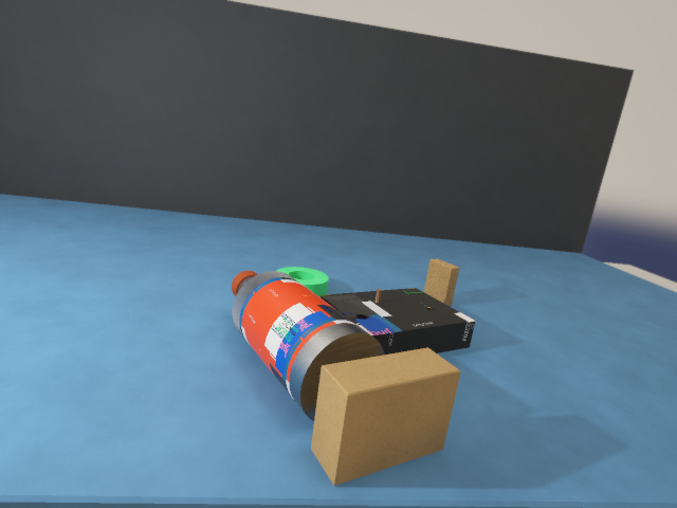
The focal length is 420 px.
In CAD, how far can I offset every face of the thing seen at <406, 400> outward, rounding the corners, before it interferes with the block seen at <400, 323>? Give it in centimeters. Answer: Approx. 7 cm.
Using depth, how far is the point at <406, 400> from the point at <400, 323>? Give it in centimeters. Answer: Approx. 15 cm.
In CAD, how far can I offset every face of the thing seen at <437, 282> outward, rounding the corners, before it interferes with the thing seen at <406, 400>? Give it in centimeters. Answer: Approx. 24 cm.
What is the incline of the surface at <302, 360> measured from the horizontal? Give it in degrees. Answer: Approx. 63°.
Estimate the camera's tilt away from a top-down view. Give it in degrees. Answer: Approx. 75°.
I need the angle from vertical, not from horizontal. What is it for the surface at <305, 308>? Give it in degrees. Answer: Approx. 75°.
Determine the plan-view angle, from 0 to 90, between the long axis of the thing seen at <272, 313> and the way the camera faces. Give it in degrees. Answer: Approx. 35°.
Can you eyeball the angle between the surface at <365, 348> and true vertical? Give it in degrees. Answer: Approx. 0°.
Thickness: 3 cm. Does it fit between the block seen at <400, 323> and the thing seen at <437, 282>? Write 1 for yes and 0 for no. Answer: 1
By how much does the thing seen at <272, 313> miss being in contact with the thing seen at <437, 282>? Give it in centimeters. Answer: Approx. 21 cm.
